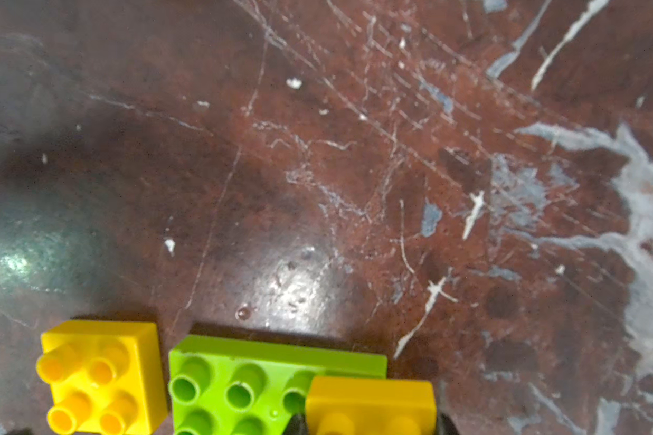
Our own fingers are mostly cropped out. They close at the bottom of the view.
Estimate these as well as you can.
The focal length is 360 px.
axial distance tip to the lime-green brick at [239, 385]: 1.0 cm.
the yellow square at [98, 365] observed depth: 10.4 cm.
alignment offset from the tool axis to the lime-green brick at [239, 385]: Left: 3.8 cm / up: 0.3 cm.
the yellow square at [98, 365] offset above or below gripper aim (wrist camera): Up: 0.7 cm.
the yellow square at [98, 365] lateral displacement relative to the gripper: Left: 8.0 cm.
